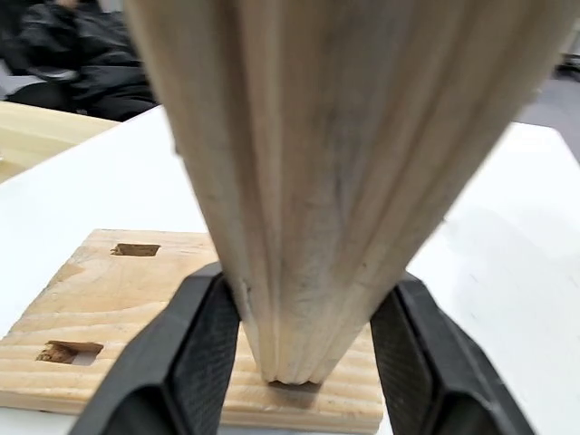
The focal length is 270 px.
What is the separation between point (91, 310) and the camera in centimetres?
17.3

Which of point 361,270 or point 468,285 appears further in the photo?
point 468,285

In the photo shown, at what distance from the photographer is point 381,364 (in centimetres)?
7.7

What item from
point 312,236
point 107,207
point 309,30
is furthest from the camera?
point 107,207

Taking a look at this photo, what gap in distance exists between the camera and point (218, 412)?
0.238 feet

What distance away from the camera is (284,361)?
10.3 centimetres

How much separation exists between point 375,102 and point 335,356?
94 mm

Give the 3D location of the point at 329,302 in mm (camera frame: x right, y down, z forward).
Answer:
(8, 16, 69)

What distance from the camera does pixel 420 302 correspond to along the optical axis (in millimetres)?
65

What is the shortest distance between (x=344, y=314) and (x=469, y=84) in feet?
0.189

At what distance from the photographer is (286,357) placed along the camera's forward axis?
3.91 inches

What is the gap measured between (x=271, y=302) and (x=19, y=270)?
0.909 feet

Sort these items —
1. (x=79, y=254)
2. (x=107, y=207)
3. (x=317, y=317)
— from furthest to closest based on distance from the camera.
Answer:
(x=107, y=207) > (x=79, y=254) > (x=317, y=317)

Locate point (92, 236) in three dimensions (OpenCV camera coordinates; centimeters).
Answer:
(-16.3, -0.2, 21.8)

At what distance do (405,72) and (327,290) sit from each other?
0.149 ft

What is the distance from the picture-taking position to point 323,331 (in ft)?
0.267

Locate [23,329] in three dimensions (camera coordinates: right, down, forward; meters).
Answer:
(-0.164, 0.054, 0.161)

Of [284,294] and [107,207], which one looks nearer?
[284,294]

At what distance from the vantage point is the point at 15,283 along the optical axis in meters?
0.219

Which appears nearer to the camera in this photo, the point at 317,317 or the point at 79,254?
the point at 317,317

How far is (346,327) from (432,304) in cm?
2.7

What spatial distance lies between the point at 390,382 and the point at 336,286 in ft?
0.104

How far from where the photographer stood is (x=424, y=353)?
57 mm
